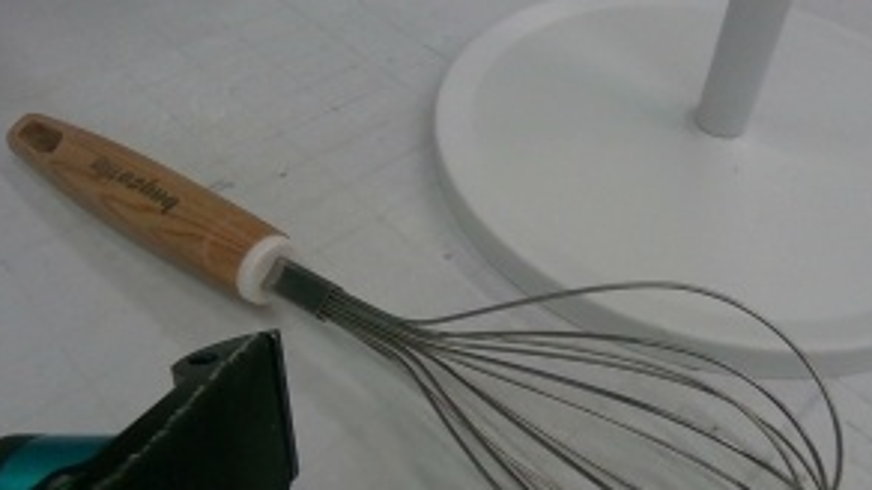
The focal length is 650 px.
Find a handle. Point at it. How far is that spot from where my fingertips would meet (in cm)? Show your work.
Where the fingertips would meet: at (572, 378), depth ~ 11.2 cm
Handle: at (168, 213), depth ~ 17.6 cm
Ahead = object depth - fingertip depth = 17.6 - 11.2 = 6.4 cm
Right of the fingertips ~ -10.5 cm
Down from the fingertips ~ -4.0 cm
Distance = sqrt(ahead**2 + right**2 + down**2) = sqrt(6.4**2 + (-10.5)**2 + (-4.0)**2) = 12.9 cm
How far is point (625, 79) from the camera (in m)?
0.245
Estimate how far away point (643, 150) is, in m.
0.219
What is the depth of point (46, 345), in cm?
17.1
